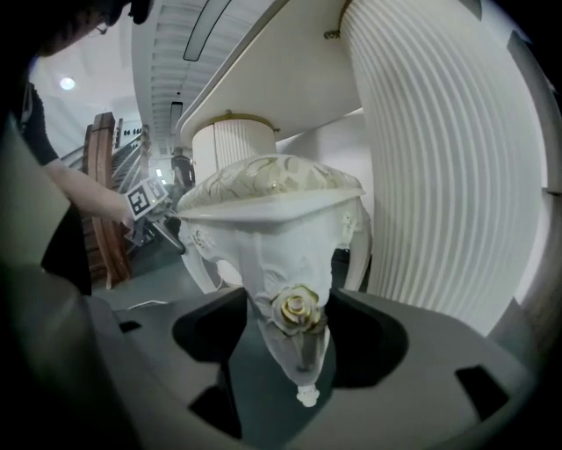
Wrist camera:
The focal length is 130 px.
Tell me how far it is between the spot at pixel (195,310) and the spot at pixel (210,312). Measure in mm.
7 mm
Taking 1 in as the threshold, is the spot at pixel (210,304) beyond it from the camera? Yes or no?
yes
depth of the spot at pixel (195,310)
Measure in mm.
50 mm
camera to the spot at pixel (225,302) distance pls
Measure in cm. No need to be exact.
7 cm
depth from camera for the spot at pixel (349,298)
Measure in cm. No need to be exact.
7 cm
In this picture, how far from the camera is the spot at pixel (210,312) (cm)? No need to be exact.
5 cm
